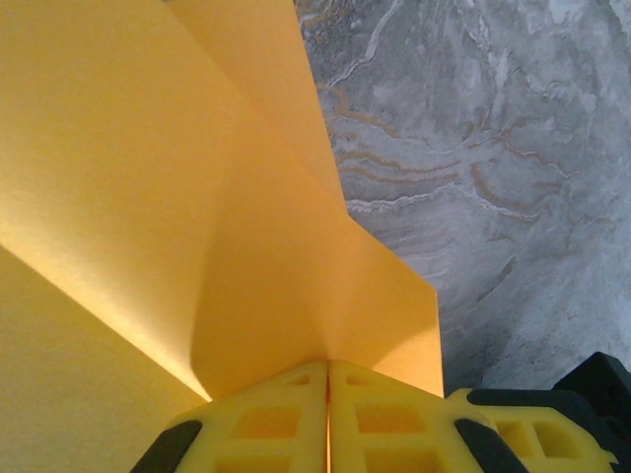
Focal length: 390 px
**Question:** What's nearer the camera in this picture, the spot at pixel column 451, row 41 or the spot at pixel column 580, row 89?
**Answer:** the spot at pixel column 451, row 41

**Question:** Tell me if the spot at pixel column 307, row 24 is beyond 10 centimeters from the camera. Return a boolean.
**Answer:** false

**Question:** distance from camera to the spot at pixel column 347, row 134?
**Answer:** approx. 8.3 centimeters

**Question:** How far is the spot at pixel column 322, row 228 from the spot at pixel column 225, row 193?
**Answer:** approx. 2.4 centimeters

**Question:** quick q: the spot at pixel column 225, row 193 under 3.2 centimeters from the cam? Return a boolean.
**Answer:** false

**Question:** camera to the spot at pixel column 322, row 228 distance pls
**Answer:** approx. 8.3 centimeters

**Question:** What is the distance between the camera and the spot at pixel column 559, row 447?
**Answer:** approx. 11.0 centimeters

